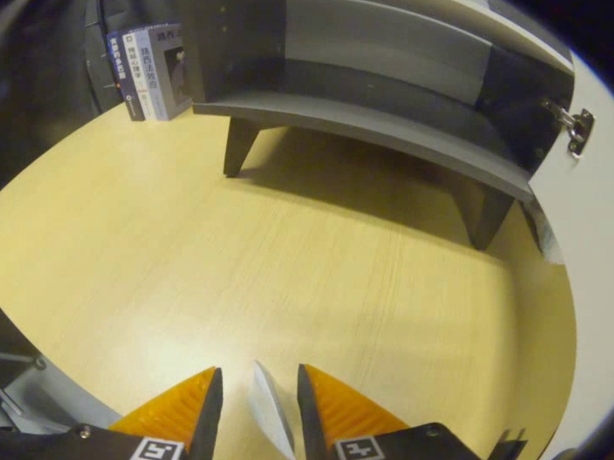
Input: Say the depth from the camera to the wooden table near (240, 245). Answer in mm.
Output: Roughly 274 mm from the viewpoint.
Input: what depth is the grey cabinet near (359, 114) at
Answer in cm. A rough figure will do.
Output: It's about 25 cm away.
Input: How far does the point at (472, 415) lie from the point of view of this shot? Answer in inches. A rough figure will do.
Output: It's about 7 in away.
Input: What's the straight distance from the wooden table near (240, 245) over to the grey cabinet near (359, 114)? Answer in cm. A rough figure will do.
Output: Somewhere around 19 cm.
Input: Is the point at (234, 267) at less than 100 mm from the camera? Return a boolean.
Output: False
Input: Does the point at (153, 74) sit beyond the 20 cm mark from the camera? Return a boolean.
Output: True
